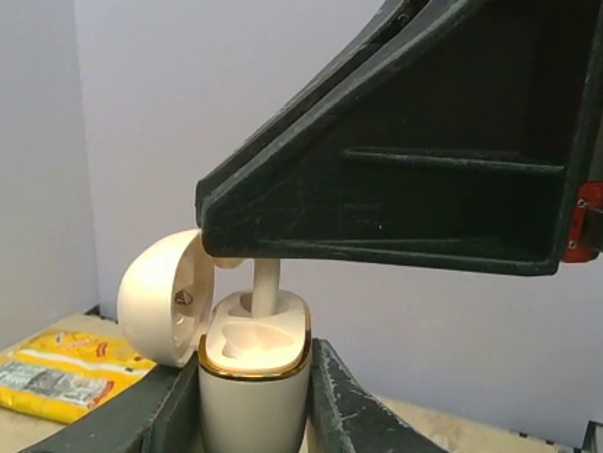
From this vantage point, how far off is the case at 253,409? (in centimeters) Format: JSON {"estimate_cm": 10.5}
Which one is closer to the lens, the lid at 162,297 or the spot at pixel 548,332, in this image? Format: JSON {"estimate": "lid at 162,297"}
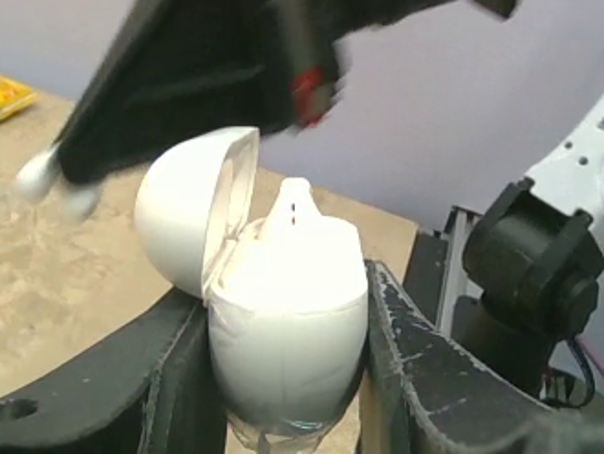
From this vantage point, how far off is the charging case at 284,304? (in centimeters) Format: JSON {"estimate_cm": 10.2}
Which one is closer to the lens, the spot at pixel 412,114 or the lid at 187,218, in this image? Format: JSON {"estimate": "lid at 187,218"}
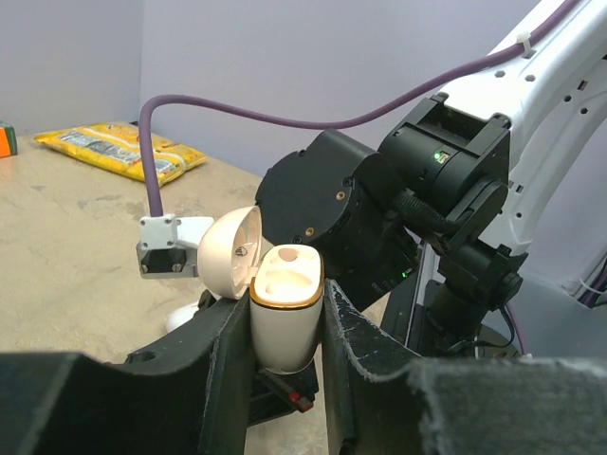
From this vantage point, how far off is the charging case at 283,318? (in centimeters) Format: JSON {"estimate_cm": 10.3}
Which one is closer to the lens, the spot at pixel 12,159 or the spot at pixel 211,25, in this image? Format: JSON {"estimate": "spot at pixel 12,159"}
